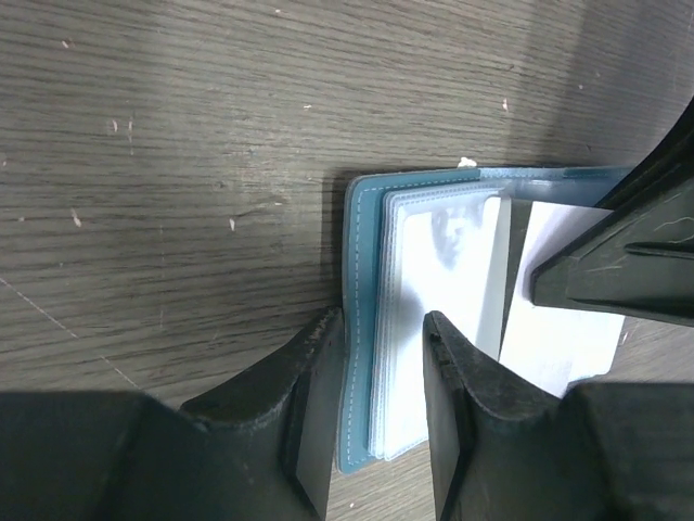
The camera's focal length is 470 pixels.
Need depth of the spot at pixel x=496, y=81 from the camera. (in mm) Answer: 158 mm
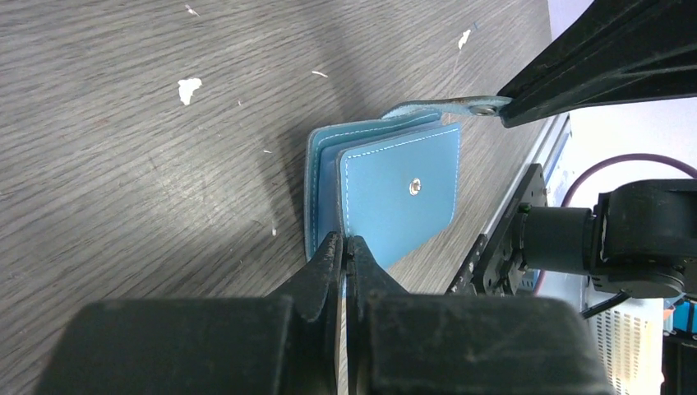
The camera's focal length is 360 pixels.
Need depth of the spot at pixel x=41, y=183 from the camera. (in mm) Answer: 94 mm
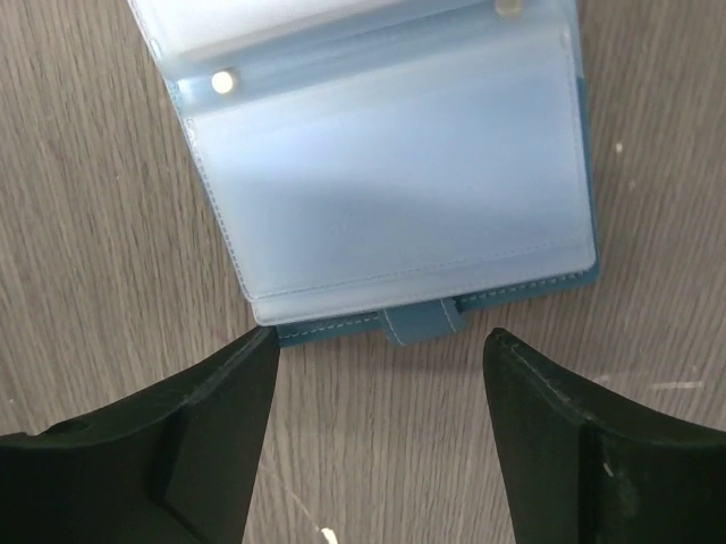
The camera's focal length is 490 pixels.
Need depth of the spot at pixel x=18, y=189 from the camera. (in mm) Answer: 150 mm
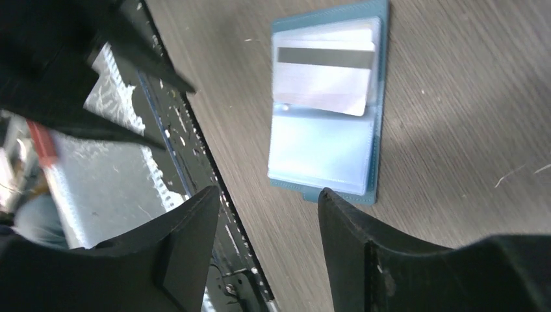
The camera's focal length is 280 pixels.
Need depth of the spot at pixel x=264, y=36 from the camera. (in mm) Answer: 273 mm
